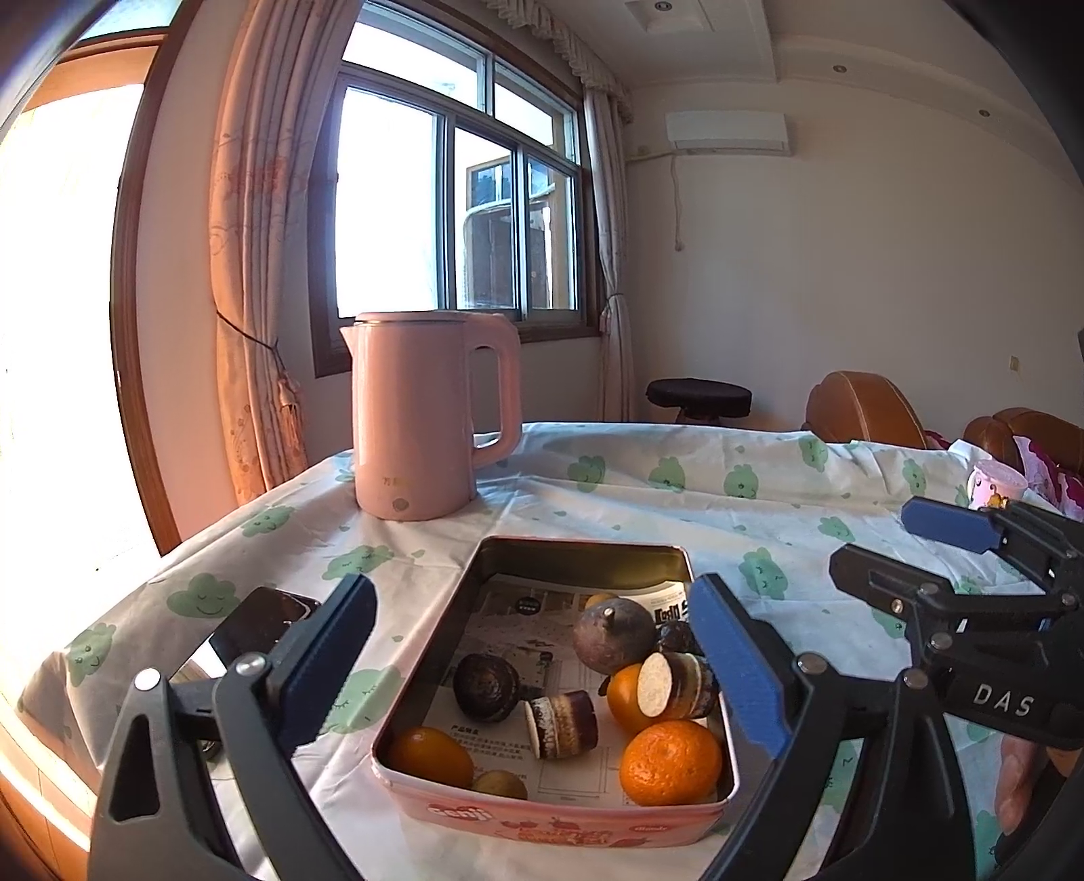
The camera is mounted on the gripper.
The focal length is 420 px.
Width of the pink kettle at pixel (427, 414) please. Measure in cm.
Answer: roughly 18.2 cm
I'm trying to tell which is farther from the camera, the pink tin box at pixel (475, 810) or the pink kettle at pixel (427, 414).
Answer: the pink kettle
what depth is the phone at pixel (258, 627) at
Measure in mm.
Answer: roughly 237 mm
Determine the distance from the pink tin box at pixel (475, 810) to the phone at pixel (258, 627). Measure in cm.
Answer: roughly 21.3 cm
